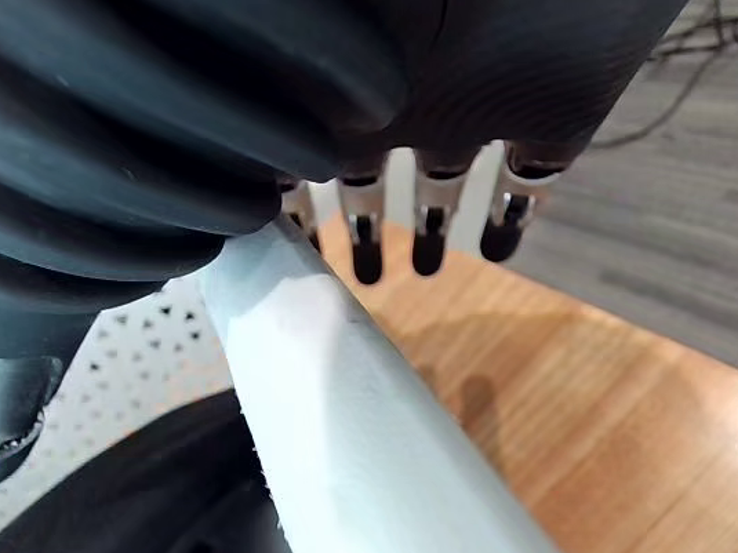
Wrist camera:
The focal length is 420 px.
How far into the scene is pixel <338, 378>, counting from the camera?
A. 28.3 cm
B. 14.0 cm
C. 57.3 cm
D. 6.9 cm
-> D
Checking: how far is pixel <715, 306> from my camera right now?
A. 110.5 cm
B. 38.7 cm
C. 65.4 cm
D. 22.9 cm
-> C
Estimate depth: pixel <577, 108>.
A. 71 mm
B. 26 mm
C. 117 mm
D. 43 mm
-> A
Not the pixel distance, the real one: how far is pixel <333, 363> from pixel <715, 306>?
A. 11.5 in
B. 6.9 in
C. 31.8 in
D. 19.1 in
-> C
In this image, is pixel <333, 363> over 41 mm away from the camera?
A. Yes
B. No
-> A
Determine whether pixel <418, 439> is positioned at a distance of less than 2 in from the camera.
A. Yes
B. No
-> B
